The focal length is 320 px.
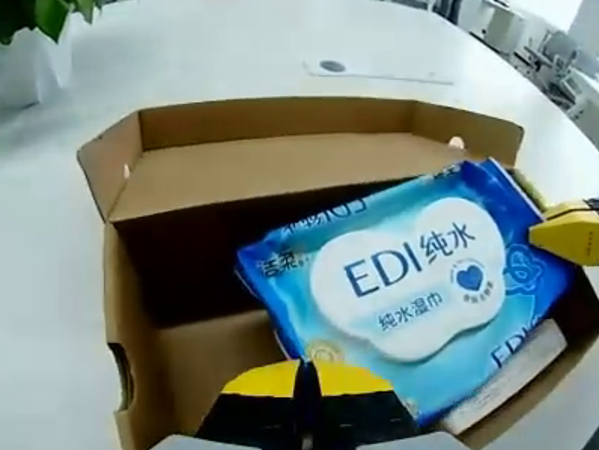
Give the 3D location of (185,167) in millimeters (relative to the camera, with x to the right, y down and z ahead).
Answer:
(-82, -41, 217)

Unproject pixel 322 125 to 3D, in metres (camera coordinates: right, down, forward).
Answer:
(0.024, -0.102, 0.317)

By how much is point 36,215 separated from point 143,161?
13.5 centimetres

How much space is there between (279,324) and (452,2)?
13.199 feet

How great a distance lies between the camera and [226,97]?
1.216 ft

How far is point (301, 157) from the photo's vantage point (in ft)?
0.760

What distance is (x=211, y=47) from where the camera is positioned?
459 millimetres

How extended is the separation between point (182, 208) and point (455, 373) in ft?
0.507

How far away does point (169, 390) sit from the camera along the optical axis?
0.168 metres

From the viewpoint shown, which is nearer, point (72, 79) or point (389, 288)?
point (389, 288)

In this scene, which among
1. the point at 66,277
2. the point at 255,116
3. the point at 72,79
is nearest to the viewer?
the point at 66,277

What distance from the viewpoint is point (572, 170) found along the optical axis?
424 mm

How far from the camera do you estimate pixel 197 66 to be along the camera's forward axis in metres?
0.414

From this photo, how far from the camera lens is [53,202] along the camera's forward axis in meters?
0.244

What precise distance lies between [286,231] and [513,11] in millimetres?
5226

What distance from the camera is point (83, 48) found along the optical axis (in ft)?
1.468

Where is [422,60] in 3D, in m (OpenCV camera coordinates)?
(0.248, -0.334, 0.553)

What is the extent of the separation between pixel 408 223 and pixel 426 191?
24mm

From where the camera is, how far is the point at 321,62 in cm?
46.5

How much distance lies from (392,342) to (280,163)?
0.459ft

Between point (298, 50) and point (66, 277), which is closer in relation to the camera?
point (66, 277)

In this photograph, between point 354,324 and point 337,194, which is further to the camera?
point 337,194

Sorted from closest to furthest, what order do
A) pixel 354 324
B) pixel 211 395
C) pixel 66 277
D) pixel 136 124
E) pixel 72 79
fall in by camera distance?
pixel 354 324
pixel 211 395
pixel 66 277
pixel 136 124
pixel 72 79
